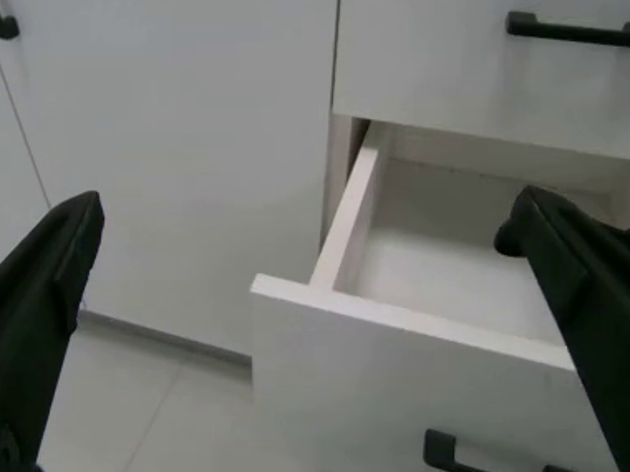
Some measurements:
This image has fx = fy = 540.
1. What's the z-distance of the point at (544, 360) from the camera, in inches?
12.7 inches
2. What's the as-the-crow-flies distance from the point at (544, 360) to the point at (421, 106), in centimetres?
24.9 centimetres
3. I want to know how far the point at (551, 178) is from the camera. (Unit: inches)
27.6 inches
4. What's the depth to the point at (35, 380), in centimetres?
8.8 centimetres
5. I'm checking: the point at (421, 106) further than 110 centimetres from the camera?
No
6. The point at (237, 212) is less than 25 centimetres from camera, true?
No
